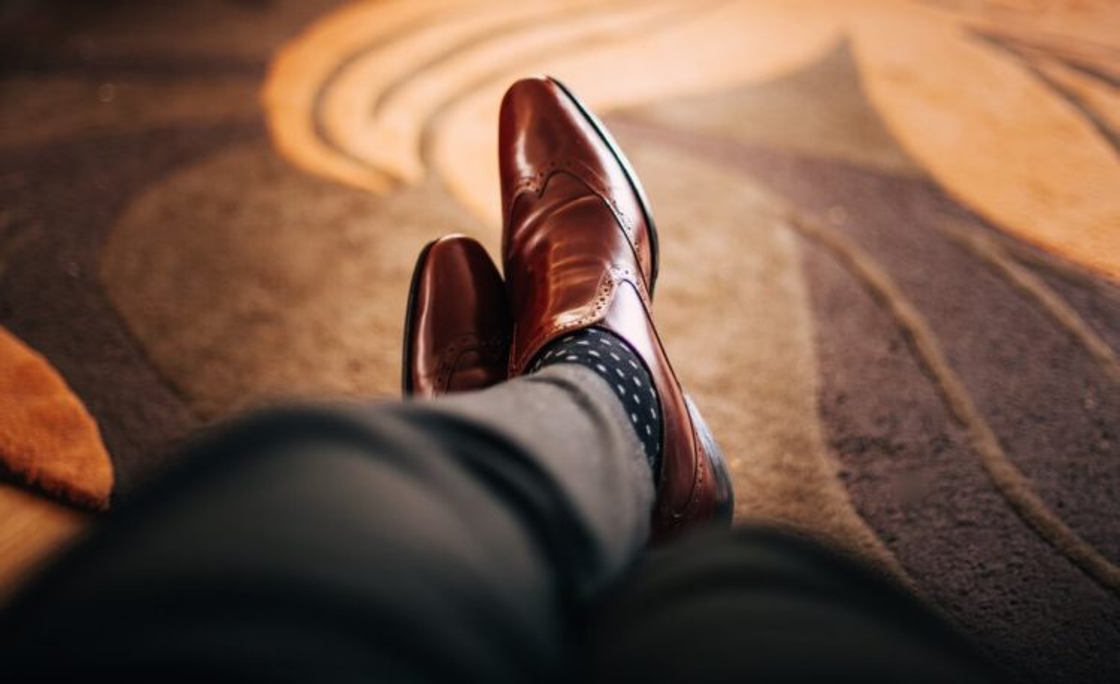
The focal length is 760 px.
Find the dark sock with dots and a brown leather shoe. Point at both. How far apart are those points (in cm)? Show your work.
Dark sock with dots: pixel (617, 377), depth: about 37.4 cm
Brown leather shoe: pixel (593, 271), depth: about 47.6 cm
Offset across the image: about 6.2 cm
Depth offset = 47.6 - 37.4 = 10.2 cm
Straight-line distance = sqrt(offset across the image^2 + depth offset^2) = sqrt(6.2^2 + 10.2^2) = 11.9 cm
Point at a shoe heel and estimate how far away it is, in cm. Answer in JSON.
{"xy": [716, 466], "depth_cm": 42.1}
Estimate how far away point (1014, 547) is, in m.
0.442
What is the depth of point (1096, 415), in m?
0.505
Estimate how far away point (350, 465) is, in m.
0.218
